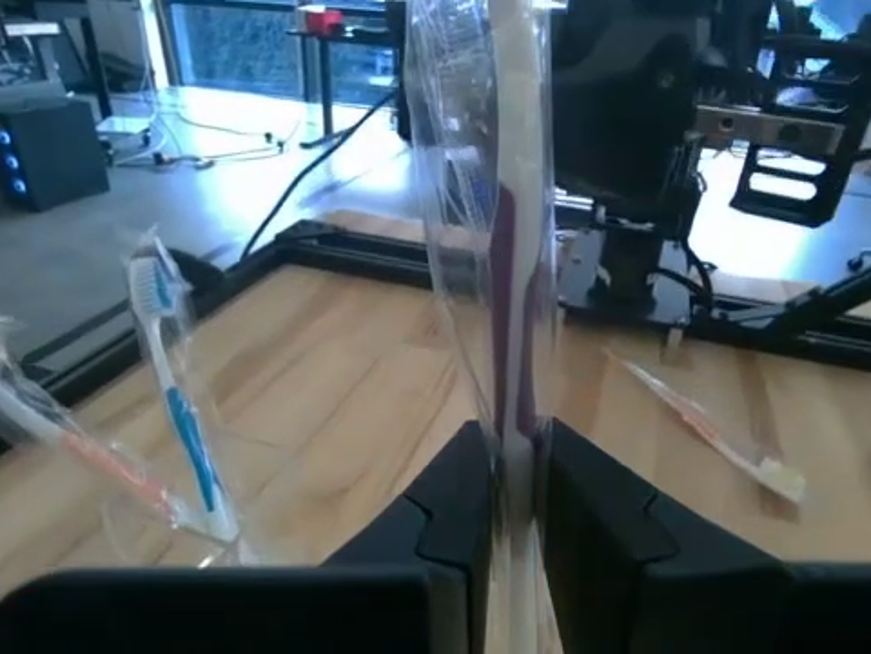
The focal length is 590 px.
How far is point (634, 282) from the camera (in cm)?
55.2
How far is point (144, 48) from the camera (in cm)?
456.3
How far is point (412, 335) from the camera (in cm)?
53.0
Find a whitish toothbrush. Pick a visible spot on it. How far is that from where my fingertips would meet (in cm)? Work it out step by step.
Where the fingertips would meet: pixel (515, 435), depth ≈ 11.0 cm
Whitish toothbrush: pixel (153, 293), depth ≈ 27.4 cm
Forward = object depth - fingertip depth = 27.4 - 11.0 = 16.4 cm
Right of the fingertips ≈ -15.4 cm
Down from the fingertips ≈ -3.7 cm
Total distance = √(forward² + right² + down²) = √(16.4² + (-15.4)² + (-3.7)²) = 22.8 cm
